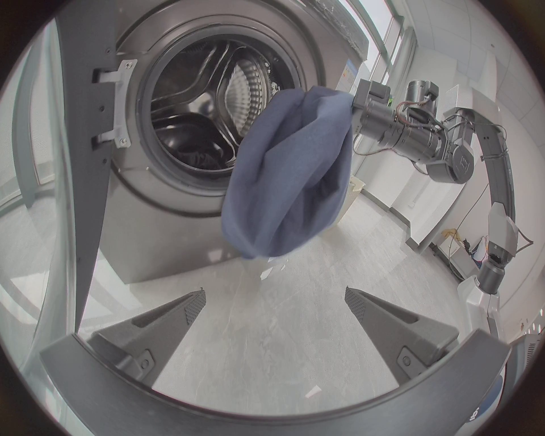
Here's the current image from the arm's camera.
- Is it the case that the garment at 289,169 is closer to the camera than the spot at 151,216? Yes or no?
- yes
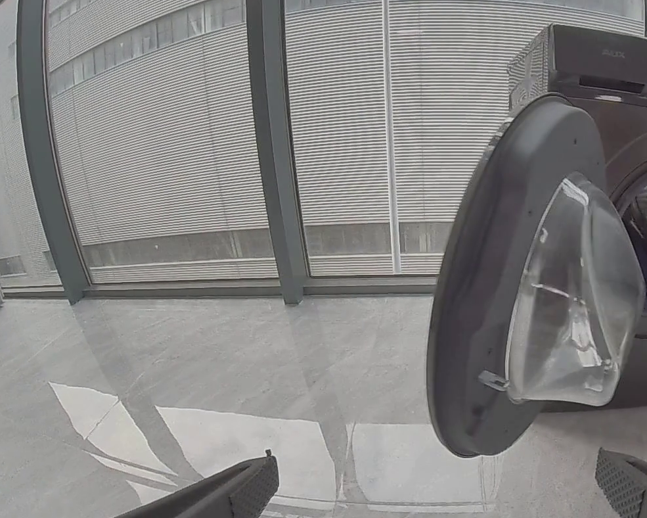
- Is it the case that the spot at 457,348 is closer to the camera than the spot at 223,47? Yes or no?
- yes
